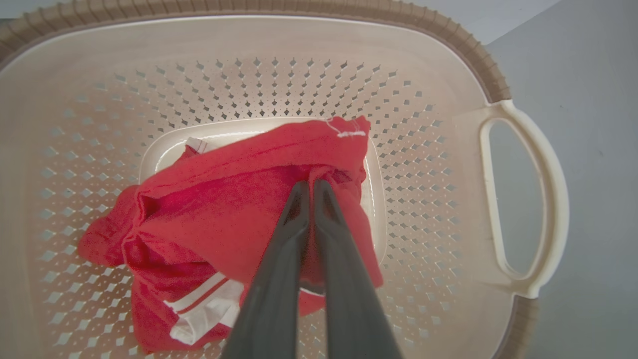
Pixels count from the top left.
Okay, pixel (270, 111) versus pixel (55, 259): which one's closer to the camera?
pixel (55, 259)
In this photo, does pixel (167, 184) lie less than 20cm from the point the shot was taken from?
yes
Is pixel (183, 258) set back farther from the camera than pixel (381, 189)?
no
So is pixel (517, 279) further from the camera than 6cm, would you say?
yes
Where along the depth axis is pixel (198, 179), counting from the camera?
roughly 13.2cm
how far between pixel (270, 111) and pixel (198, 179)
roughly 13.9cm
